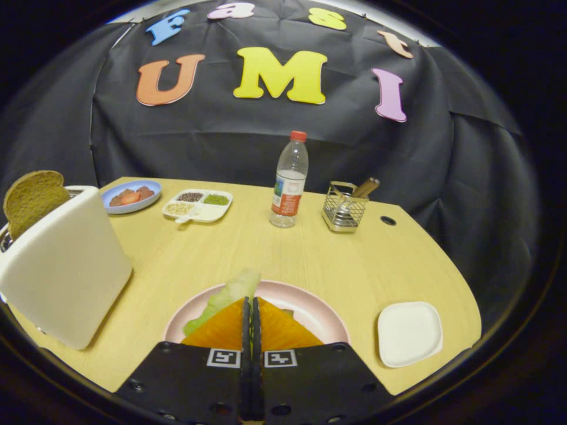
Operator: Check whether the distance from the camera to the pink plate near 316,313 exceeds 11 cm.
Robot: Yes
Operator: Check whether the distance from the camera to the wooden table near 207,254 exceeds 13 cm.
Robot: Yes
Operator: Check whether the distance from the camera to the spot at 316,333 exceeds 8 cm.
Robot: Yes
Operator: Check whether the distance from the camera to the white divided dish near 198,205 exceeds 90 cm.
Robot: No
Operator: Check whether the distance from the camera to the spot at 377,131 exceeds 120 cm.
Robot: No
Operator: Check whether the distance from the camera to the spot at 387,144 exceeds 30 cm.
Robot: Yes
